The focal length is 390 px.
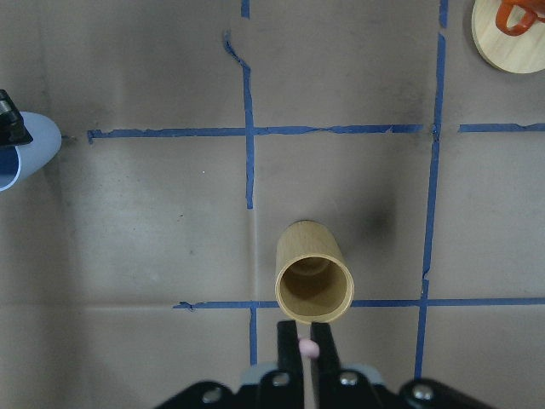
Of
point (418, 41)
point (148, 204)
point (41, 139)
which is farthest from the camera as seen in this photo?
point (148, 204)

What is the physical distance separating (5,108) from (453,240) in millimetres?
513

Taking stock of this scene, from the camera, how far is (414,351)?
56.3cm

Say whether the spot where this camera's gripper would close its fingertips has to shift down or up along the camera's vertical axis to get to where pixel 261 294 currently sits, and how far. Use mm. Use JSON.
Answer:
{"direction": "down", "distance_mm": 68}

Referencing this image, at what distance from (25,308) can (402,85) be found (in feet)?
1.95

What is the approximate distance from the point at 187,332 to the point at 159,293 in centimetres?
7.0

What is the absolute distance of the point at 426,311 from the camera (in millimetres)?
549

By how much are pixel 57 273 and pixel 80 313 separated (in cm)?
6.5

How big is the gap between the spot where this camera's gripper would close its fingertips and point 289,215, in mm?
365

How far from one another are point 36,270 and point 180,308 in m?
0.20

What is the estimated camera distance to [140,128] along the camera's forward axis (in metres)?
0.50

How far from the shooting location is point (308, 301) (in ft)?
1.51

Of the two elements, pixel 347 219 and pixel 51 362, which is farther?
pixel 51 362

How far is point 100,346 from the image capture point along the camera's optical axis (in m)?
0.57

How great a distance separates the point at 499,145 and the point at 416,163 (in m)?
0.11

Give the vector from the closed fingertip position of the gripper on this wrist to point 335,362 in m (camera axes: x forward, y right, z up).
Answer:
(-0.034, 0.008, 0.009)

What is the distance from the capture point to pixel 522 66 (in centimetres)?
46.8

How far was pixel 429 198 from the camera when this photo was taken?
1.690 feet

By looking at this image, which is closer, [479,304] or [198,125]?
[198,125]

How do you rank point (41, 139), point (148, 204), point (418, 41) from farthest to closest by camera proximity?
1. point (148, 204)
2. point (418, 41)
3. point (41, 139)

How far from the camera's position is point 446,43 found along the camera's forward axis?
475 mm

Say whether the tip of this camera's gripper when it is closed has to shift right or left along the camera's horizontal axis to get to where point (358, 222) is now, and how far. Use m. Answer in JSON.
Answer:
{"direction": "right", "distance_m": 0.096}

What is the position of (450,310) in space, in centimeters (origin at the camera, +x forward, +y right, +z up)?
(54.8, 24.2, -15.2)

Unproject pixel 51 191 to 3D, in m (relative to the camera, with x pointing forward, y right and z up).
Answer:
(0.519, -0.299, 0.014)

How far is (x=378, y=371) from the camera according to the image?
57.0 centimetres

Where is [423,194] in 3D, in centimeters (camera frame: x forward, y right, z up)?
(51.4, 19.1, 0.9)

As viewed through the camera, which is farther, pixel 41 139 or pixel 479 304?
pixel 479 304
